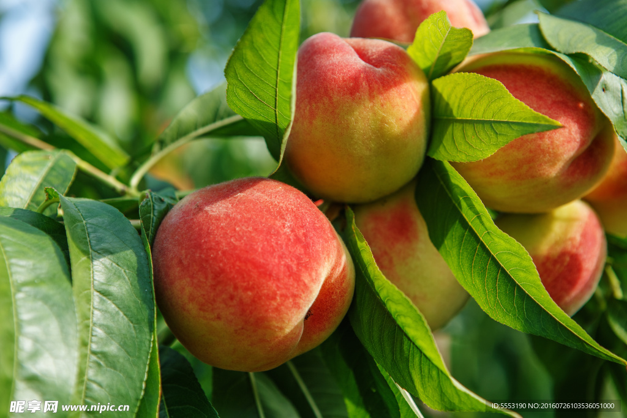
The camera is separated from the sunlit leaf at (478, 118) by 26.4 cm.
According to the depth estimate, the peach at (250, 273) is 24.1 cm from the camera.
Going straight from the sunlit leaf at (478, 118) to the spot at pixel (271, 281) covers 10.0 cm.
